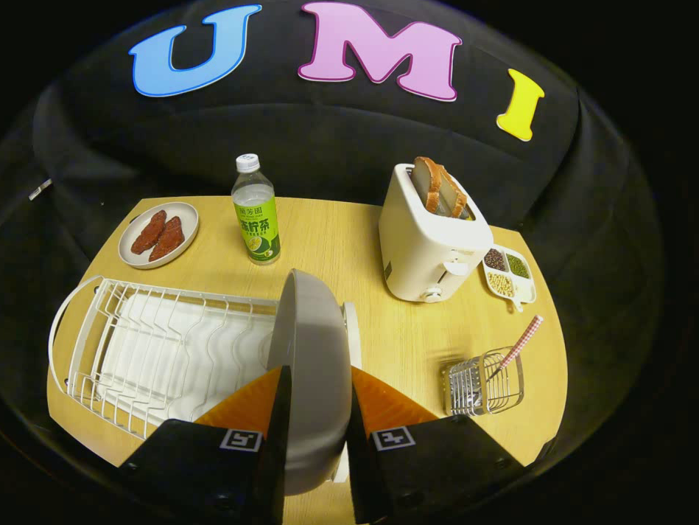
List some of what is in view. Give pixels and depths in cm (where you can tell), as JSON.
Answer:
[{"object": "spoon", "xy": [521, 343]}, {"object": "white toaster", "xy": [429, 241], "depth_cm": 28.3}, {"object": "white wire dish rack", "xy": [133, 352]}, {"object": "grey plate", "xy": [311, 344]}, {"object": "small wire basket", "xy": [483, 385]}, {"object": "green-labelled bottle", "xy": [257, 211], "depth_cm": 30.6}]

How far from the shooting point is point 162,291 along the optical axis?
265mm

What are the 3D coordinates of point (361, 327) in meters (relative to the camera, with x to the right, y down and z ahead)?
(0.020, 0.113, 0.353)

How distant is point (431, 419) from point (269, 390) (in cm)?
7.8

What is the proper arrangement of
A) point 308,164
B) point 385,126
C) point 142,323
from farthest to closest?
1. point 308,164
2. point 385,126
3. point 142,323

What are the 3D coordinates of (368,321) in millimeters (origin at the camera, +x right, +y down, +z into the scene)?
(31, 103, 362)

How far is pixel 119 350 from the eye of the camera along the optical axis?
0.755 feet

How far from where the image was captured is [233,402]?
8.1cm

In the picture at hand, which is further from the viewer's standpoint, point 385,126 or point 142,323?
point 385,126

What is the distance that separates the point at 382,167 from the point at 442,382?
53.6 centimetres

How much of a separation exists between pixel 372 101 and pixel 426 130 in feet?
0.49

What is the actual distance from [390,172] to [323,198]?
19.3 centimetres

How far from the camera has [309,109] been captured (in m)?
0.41

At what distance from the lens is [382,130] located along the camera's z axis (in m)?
0.47

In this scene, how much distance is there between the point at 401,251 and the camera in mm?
338

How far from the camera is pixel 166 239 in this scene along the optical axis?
0.38 meters

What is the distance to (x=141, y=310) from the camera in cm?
28.6

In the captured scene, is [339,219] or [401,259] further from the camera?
[339,219]
